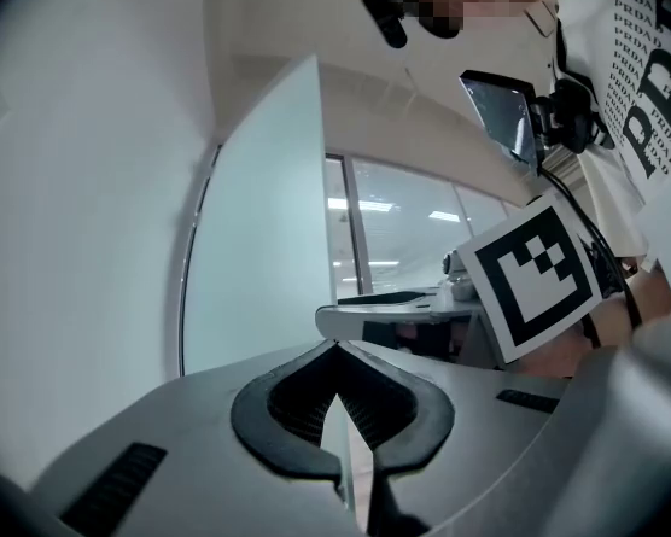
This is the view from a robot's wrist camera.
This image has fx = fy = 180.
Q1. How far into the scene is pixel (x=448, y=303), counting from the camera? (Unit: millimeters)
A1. Depth: 97 mm.

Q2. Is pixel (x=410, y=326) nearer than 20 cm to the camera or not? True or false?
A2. true

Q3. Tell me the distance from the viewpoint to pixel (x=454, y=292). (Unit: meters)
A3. Maybe 0.096 m.

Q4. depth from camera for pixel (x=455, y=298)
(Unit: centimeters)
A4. 9.6 cm from the camera.

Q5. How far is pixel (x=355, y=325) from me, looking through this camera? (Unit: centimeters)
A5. Looks like 13.4 cm.

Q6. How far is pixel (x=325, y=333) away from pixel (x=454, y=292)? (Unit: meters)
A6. About 0.109 m, straight-line.

